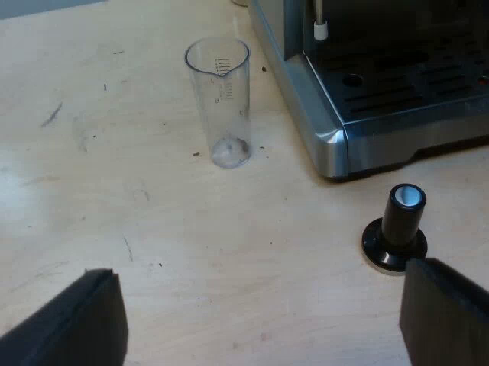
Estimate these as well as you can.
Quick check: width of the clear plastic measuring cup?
4.3 centimetres

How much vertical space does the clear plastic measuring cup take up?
11.1 centimetres

